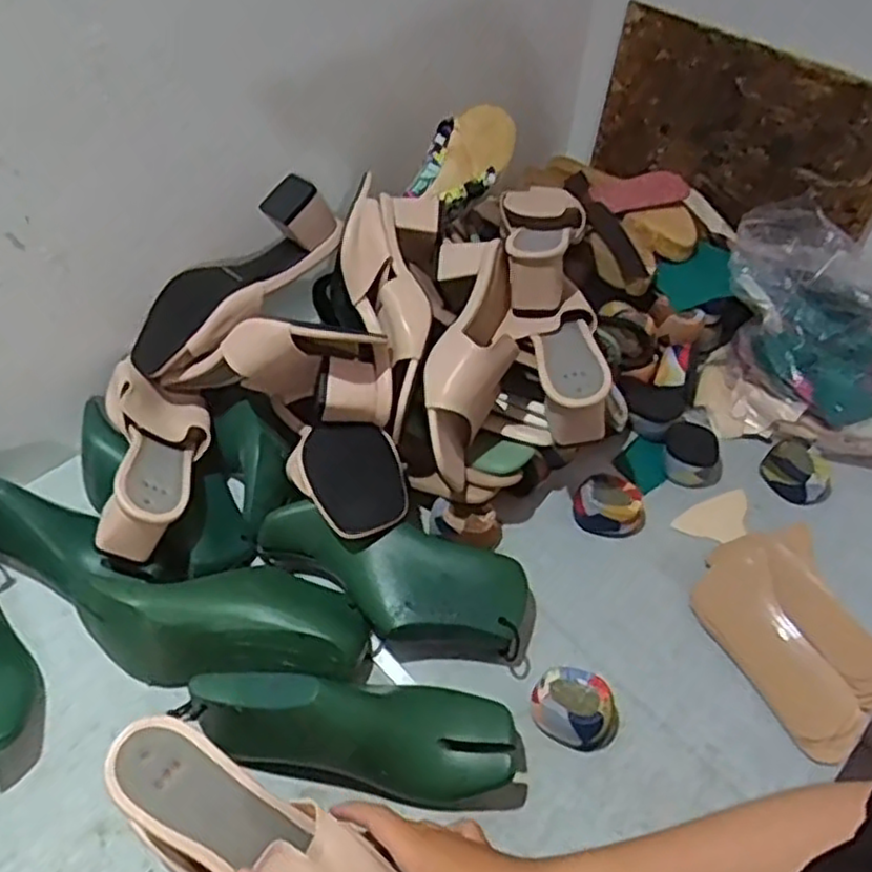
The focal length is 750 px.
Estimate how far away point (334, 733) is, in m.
0.508
